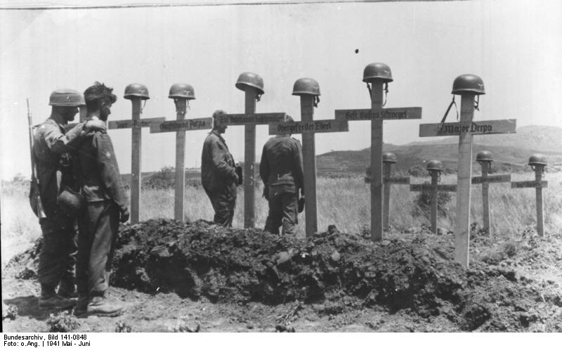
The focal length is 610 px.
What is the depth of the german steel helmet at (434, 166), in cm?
1099.2
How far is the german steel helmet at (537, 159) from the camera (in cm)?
1088.3
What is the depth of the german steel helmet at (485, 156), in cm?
1114.8
